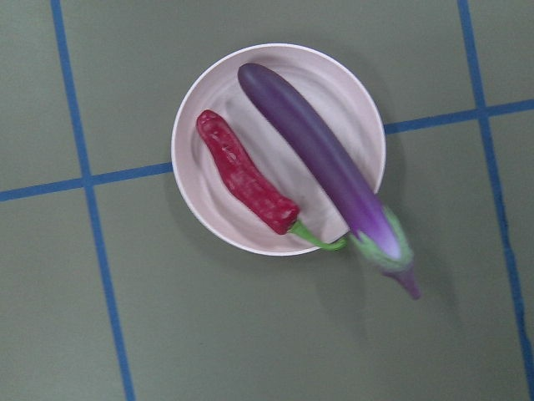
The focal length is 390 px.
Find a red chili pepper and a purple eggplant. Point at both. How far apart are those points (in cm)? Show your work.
Red chili pepper: pixel (244, 180), depth ≈ 36.5 cm
Purple eggplant: pixel (377, 231), depth ≈ 31.8 cm
Gap across the image ≈ 12.1 cm
Depth gap = 36.5 − 31.8 = 4.7 cm
Distance = √(gap across the image² + depth gap²) = √(12.1² + 4.7²) = 13.0 cm
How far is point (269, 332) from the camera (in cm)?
39.9
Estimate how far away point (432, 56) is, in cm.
38.4
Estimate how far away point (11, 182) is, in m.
0.41
